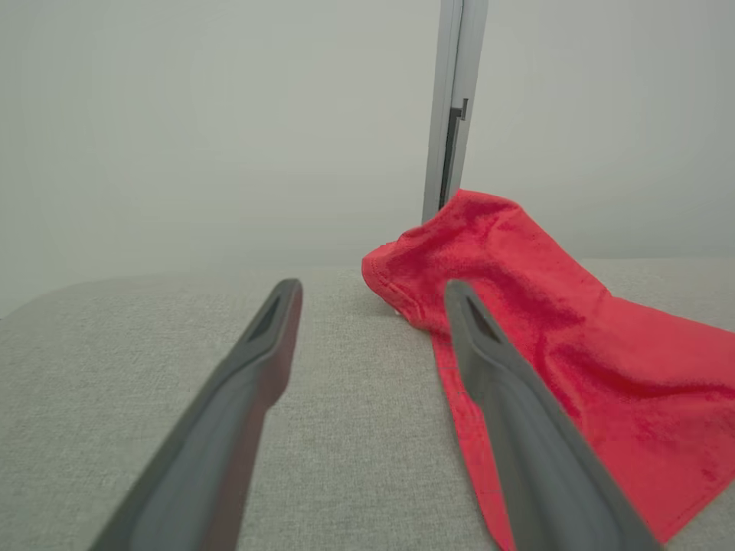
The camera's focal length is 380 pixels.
By what amount is the spot at pixel (60, 128) deeper than the garment near (584, 360)? Give it in cm.

37.4 cm

Depth ordering question: the spot at pixel (400, 207) in front of the spot at pixel (702, 489) relative to the camera? Return a boolean.

false

Please report the distance between the lens and the spot at pixel (83, 234). Give it in cm.

71.5 cm

How much more distant from the viewpoint is the spot at pixel (613, 137) than the spot at pixel (455, 304)? Give it in cm.

52.8 cm

distance camera the spot at pixel (175, 67)
Give it in cm.

56.5 cm

Taking depth into account, what's the distance between the garment near (584, 360) and the spot at pixel (455, 304)? Give it in cm.

18.7 cm

